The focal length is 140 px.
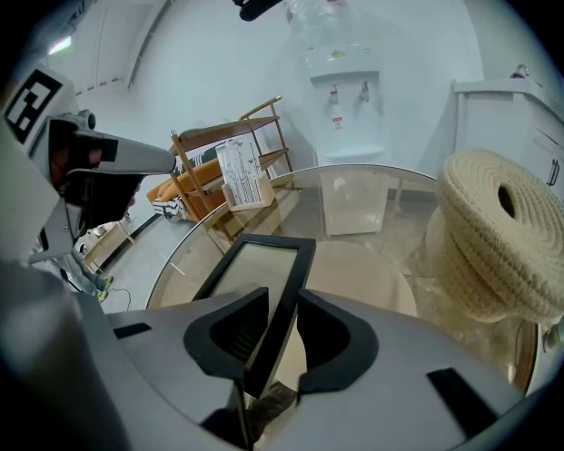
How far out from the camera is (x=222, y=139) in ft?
2.319

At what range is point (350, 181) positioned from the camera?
0.357 metres

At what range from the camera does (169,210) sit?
3.589ft

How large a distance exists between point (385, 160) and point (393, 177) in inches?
9.27

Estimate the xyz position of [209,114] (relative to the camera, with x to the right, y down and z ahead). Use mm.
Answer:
(-740, -1119, 1051)

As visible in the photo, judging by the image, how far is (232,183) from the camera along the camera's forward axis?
0.284 m

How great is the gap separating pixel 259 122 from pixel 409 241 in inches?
34.48

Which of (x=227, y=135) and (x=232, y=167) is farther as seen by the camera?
(x=227, y=135)

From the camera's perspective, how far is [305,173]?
40.8 cm

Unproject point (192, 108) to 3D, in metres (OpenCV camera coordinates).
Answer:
(-0.992, -1.294, 1.059)

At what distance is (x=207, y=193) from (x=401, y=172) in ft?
2.073

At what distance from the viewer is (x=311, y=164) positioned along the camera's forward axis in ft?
3.277

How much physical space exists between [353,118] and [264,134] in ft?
2.694

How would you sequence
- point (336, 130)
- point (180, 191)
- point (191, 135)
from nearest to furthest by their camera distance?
point (191, 135) < point (336, 130) < point (180, 191)

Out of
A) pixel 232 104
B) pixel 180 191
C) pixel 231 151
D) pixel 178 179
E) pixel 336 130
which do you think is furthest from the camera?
pixel 232 104

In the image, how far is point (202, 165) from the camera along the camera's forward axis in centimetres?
92.0

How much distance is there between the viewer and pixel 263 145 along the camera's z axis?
1075 millimetres

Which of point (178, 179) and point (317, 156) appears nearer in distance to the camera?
point (317, 156)

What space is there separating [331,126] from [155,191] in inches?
95.74

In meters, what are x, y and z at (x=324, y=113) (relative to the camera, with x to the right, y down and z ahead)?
(0.157, -0.410, 0.404)

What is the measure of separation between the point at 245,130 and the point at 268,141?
1.033 ft

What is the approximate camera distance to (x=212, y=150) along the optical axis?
1309 mm

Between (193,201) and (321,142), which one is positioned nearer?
(321,142)
